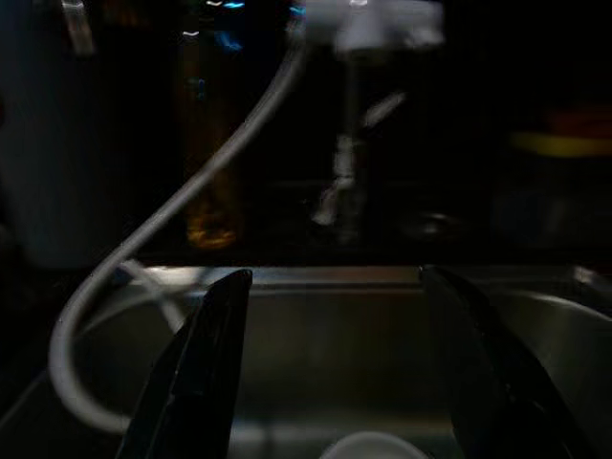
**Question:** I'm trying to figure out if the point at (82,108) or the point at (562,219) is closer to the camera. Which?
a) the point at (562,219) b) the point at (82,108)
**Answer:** b)

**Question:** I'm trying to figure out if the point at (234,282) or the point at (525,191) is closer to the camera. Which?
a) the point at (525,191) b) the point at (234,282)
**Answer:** b)

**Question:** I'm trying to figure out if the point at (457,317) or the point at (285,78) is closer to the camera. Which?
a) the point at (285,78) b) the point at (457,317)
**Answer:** b)

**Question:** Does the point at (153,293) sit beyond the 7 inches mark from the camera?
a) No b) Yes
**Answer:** b)

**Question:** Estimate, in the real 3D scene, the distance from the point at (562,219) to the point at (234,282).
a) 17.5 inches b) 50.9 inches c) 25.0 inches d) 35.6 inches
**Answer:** a)

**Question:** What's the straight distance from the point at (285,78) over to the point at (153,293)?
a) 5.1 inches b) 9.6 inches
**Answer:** b)

